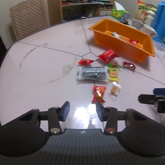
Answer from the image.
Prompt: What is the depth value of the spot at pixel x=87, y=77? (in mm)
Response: The spot at pixel x=87, y=77 sits 252 mm from the camera.

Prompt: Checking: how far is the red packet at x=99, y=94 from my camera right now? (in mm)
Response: Along the camera's viewing axis, the red packet at x=99, y=94 is 224 mm out.

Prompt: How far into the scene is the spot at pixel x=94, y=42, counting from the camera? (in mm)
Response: The spot at pixel x=94, y=42 sits 385 mm from the camera.

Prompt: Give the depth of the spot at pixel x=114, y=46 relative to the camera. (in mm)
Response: The z-distance from the camera to the spot at pixel x=114, y=46 is 344 mm.

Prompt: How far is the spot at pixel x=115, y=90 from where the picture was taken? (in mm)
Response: Seen from the camera, the spot at pixel x=115, y=90 lies at a depth of 240 mm.

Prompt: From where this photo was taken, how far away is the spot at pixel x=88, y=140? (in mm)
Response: The distance from the camera to the spot at pixel x=88, y=140 is 52 mm.

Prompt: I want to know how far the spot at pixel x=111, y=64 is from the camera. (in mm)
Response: The z-distance from the camera to the spot at pixel x=111, y=64 is 287 mm.

